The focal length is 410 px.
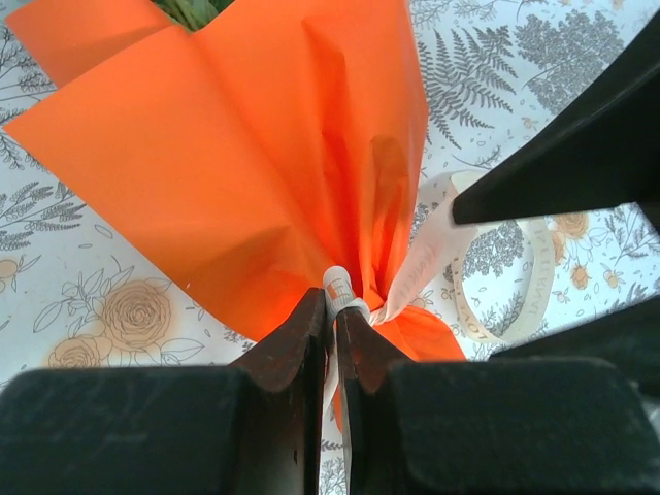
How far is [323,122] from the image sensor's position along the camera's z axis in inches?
9.19

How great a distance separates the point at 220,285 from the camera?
0.188m

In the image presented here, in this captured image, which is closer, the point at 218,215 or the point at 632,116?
the point at 632,116

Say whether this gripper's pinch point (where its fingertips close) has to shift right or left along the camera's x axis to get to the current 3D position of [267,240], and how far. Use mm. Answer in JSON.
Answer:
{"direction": "left", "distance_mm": 29}

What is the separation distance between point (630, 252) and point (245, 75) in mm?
382

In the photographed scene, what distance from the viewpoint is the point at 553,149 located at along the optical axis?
0.142 m

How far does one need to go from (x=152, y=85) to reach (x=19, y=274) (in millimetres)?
152

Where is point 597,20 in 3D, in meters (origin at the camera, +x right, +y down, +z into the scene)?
(0.285, -0.240, 0.420)

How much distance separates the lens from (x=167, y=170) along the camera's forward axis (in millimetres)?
173

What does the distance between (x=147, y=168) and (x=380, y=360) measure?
0.134m

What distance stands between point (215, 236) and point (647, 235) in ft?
1.371

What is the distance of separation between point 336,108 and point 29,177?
0.633 feet

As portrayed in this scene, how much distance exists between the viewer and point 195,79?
0.593 feet

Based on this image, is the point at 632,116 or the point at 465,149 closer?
the point at 632,116

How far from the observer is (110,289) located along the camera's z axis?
9.79 inches

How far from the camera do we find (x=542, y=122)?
14.73 inches

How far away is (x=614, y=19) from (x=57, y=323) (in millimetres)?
582

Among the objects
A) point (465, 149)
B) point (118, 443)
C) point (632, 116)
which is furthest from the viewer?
point (465, 149)

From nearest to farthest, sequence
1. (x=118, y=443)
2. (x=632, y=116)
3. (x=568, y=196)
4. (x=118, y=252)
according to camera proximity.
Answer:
(x=118, y=443) → (x=632, y=116) → (x=568, y=196) → (x=118, y=252)

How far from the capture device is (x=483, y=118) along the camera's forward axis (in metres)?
0.355

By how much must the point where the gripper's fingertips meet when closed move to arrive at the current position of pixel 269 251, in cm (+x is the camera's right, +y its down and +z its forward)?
(-2.9, -1.7, 4.7)

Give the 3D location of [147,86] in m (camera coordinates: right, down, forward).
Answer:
(-0.075, -0.069, 0.170)

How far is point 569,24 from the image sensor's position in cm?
40.7

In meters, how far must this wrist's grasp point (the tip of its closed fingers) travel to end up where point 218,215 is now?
0.068

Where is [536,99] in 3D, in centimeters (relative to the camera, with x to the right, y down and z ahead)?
(19.8, -14.0, 37.7)

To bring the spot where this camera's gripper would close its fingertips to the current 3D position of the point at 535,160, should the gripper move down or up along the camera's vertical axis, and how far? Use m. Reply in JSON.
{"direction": "up", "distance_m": 0.051}

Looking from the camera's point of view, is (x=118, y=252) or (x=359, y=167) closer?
(x=359, y=167)
